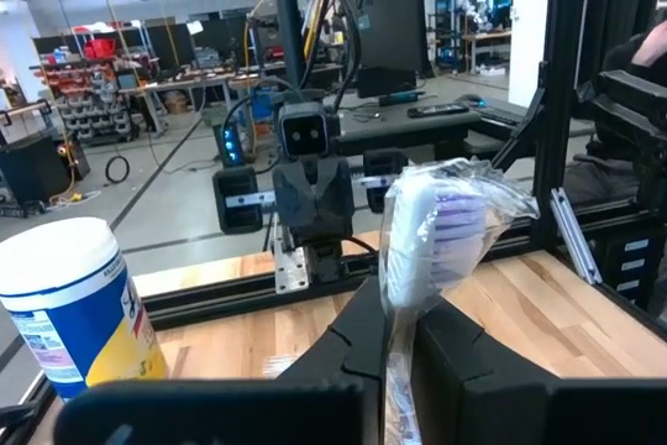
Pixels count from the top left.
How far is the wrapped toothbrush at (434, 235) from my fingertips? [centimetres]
4 cm
